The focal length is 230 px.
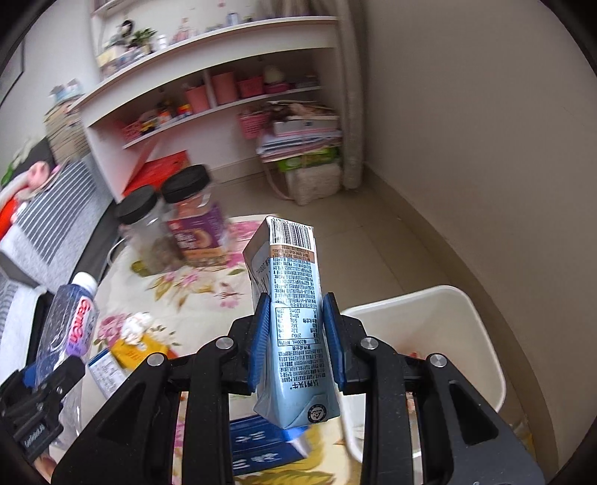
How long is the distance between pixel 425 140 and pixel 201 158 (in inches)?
42.80

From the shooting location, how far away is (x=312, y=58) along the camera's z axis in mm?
806

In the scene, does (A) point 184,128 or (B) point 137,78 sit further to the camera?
(A) point 184,128

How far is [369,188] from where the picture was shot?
991 millimetres

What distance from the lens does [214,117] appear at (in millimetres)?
1005

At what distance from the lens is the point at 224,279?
381 mm

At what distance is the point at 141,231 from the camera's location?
0.34 meters

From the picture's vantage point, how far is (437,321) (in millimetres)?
339

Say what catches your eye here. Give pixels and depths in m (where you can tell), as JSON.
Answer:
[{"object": "clear bottle", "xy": [71, 325]}, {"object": "white bin", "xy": [466, 336], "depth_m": 0.263}, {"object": "floral tabletop", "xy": [202, 287], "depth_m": 0.373}, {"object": "blue drink carton", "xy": [293, 321], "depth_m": 0.105}]

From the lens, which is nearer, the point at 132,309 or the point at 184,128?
the point at 132,309

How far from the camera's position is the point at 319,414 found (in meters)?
0.08

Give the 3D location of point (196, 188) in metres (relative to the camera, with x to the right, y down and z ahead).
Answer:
(-0.157, -0.083, 0.319)

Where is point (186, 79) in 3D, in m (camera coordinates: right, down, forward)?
(-0.517, -0.750, 0.754)

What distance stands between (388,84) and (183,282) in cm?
85.0

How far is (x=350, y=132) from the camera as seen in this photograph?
78.2 cm

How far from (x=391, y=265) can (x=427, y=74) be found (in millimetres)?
594

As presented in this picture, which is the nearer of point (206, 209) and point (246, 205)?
point (206, 209)

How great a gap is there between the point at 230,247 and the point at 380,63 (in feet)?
2.61
